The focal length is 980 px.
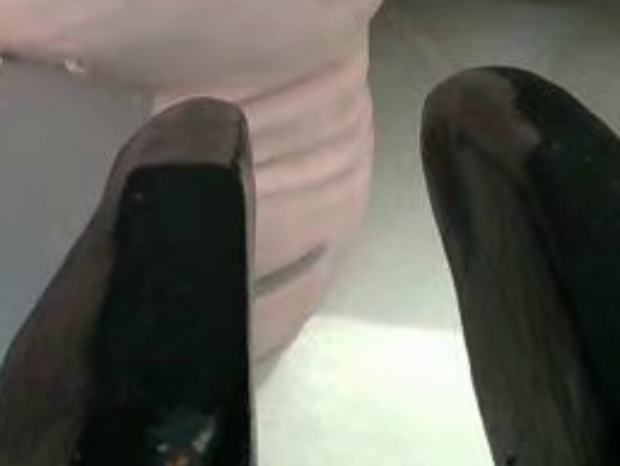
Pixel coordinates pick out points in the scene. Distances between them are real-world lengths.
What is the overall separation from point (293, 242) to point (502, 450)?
8.25 inches

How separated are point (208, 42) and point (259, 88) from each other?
24 mm

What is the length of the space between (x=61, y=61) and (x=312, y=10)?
5.9cm

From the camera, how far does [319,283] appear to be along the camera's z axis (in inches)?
12.80

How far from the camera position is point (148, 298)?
2.49 inches

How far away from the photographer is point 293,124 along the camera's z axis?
0.255m

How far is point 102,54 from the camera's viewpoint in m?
0.207

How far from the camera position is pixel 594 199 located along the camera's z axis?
0.071m

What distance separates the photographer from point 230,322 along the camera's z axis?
0.063 metres

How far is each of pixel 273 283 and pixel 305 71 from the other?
8.3 cm

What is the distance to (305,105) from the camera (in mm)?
252

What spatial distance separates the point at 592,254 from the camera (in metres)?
0.067

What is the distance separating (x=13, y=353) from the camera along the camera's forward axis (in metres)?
0.066

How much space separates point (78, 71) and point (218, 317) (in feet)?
0.513

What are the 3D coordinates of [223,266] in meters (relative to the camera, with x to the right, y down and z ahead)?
(-0.006, 0.002, 0.067)

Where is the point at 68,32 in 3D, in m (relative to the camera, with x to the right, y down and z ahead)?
(-0.052, -0.043, 0.201)

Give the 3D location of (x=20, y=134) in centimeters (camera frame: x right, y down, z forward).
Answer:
(-5.6, -1.9, 18.0)
